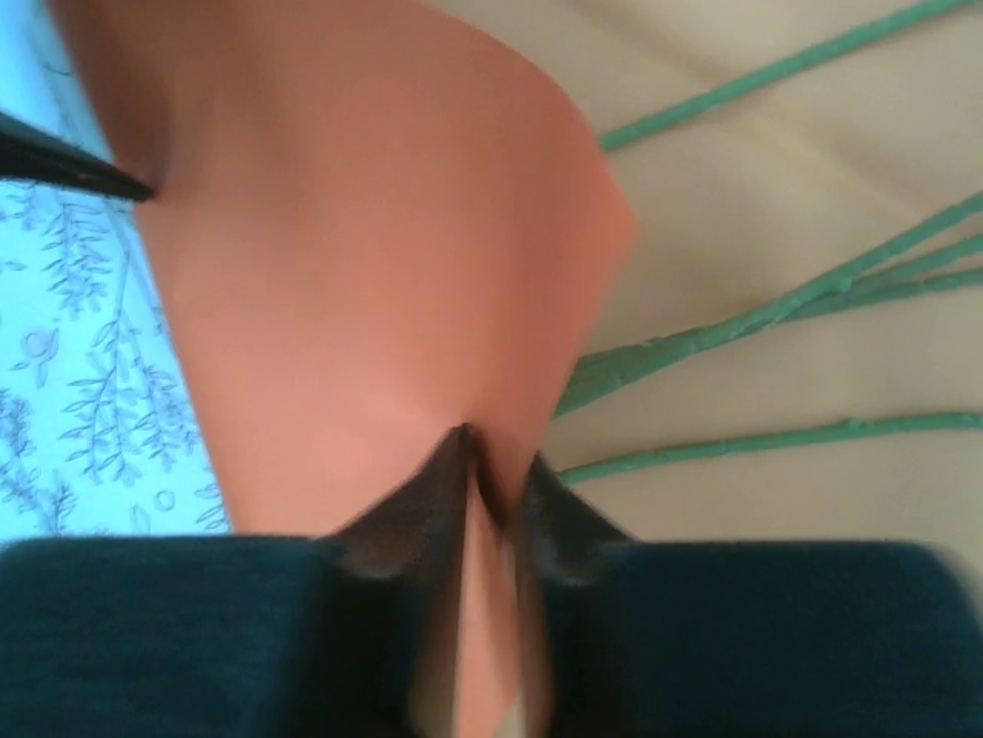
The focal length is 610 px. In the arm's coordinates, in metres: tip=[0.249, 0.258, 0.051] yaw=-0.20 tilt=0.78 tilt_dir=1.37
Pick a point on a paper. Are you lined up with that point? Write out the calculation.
Paper: at (387, 229)
Going straight down, the gripper lands at: (487, 444)
Error right in the picture ≈ -0.030 m
Error up in the picture ≈ 0.057 m
Picture right, in the arm's axes = (cos(yaw), sin(yaw)) = (cos(-0.20), sin(-0.20)) = (0.980, -0.199)
Picture up, in the arm's axes = (-sin(yaw), cos(yaw)) = (0.199, 0.980)
Move = error right × picture right + error up × picture up = -0.030 × (0.980, -0.199) + 0.057 × (0.199, 0.980) = (-0.018, 0.062) m
New position = tip + move = (0.249, 0.258) + (-0.018, 0.062) = (0.231, 0.320) m
Distance to move = √((-0.018)² + 0.062²) = 0.065 m
Lined up (within 0.02 m)? 0.065 ≥ 0.02, so no
